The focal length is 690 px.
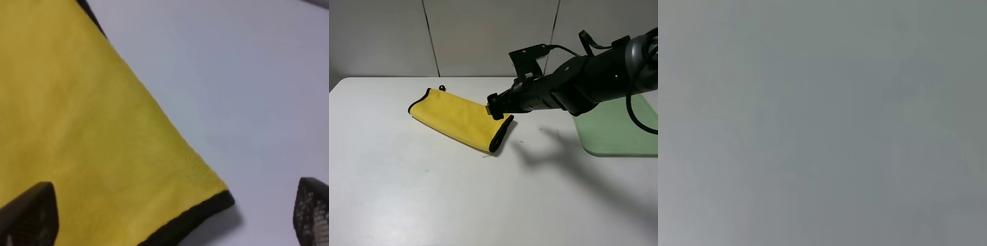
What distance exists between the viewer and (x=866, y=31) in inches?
15.90

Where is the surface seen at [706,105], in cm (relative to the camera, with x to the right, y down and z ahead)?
(-6.5, -1.0, 39.2)

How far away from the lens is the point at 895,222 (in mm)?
345

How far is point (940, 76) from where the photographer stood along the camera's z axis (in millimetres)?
383

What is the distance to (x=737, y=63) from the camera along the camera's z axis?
40.4 cm

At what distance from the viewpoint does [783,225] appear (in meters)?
0.352

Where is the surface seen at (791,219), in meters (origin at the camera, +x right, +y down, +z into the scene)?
(-0.015, 0.048, 0.353)

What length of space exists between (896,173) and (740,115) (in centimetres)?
9.4

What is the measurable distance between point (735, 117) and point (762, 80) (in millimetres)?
26

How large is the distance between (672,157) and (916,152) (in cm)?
13.0

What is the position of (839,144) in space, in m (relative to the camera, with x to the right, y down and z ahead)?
(0.009, 0.012, 0.370)

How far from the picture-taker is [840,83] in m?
0.389

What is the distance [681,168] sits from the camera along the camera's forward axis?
375 mm

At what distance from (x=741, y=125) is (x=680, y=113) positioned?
36 millimetres

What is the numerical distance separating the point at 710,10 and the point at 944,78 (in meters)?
0.151

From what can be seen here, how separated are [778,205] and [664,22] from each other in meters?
0.144

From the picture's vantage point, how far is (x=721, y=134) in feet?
1.253

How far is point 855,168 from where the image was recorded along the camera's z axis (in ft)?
1.188
